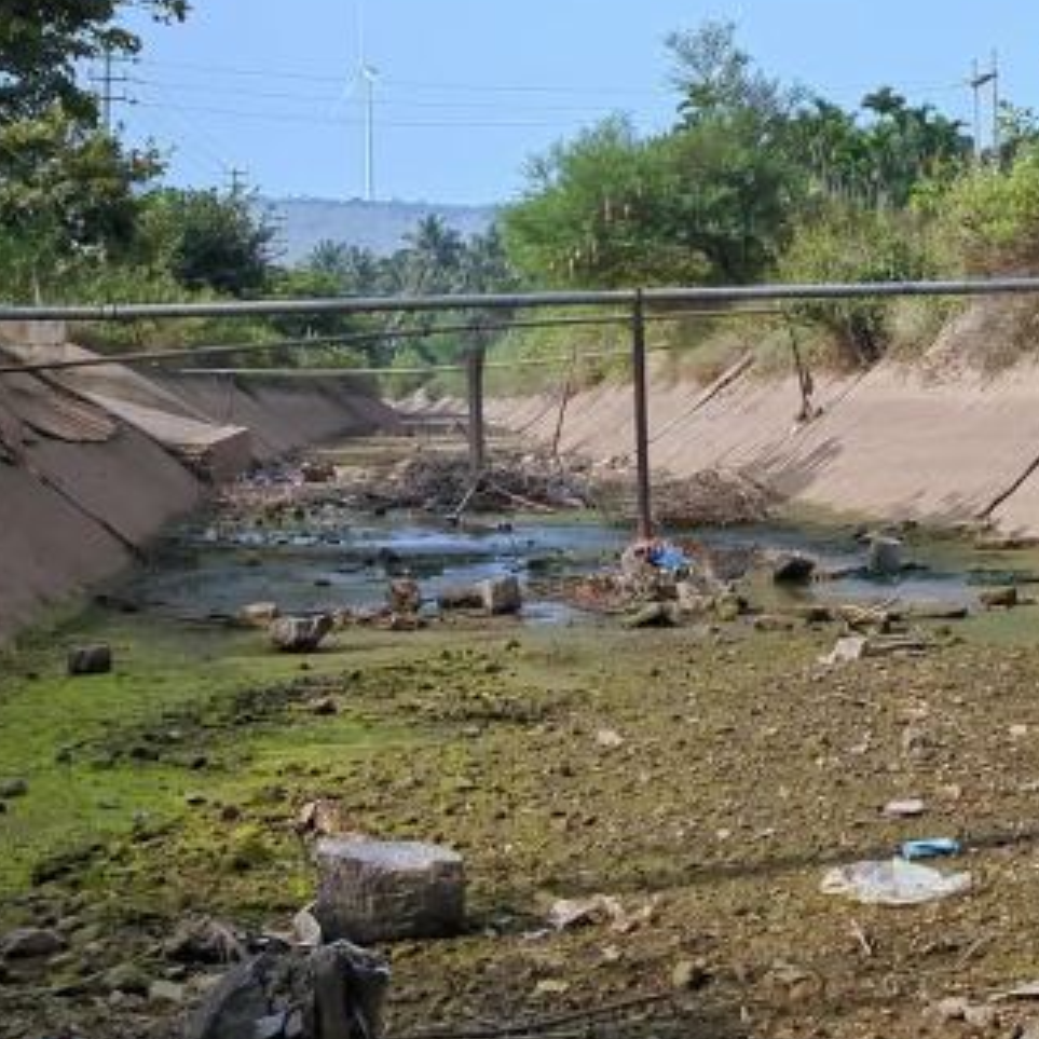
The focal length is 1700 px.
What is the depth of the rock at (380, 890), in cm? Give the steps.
Endpoints: (312, 889), (467, 889)
True size ≈ 34.2 cm
Size in pixels = 467 - 312 = 155 px
Depth = focal length * true size / size in pixels = 1700 * 34.2 / 155 = 375.1 cm
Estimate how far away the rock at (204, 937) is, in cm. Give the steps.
Endpoints: (164, 941), (246, 946)
True size ≈ 17.9 cm
Size in pixels = sqrt((246 - 164)^2 + (946 - 941)^2) = 82 px
Depth = focal length * true size / size in pixels = 1700 * 17.9 / 82 = 371.1 cm
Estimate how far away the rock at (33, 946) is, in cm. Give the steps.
Endpoints: (0, 949), (65, 941)
True size ≈ 14.5 cm
Size in pixels = sqrt((65 - 0)^2 + (949 - 941)^2) = 65 px
Depth = focal length * true size / size in pixels = 1700 * 14.5 / 65 = 379.2 cm
